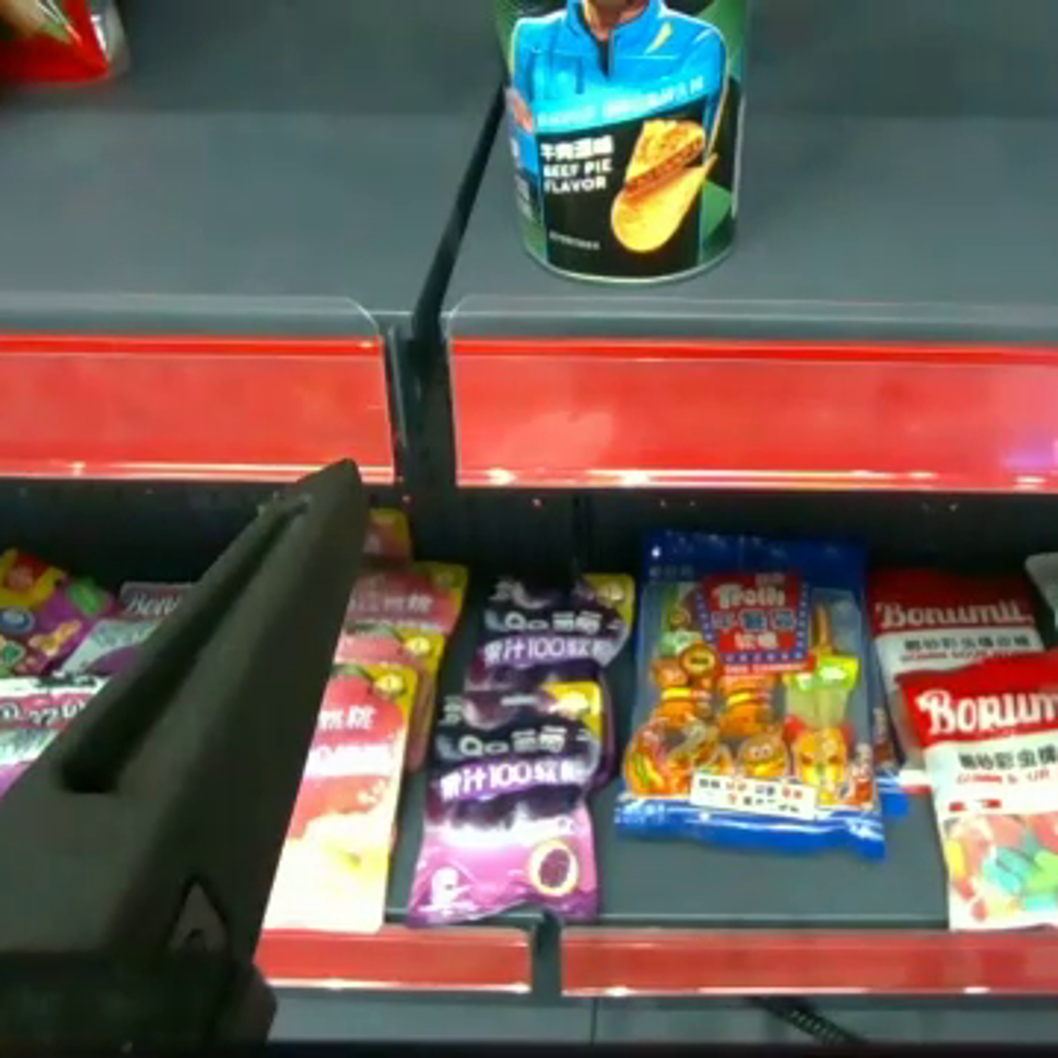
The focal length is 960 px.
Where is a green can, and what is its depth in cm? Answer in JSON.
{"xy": [624, 133], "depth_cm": 23.2}
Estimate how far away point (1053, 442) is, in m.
0.254
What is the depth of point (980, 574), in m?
0.697
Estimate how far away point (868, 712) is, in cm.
59.9
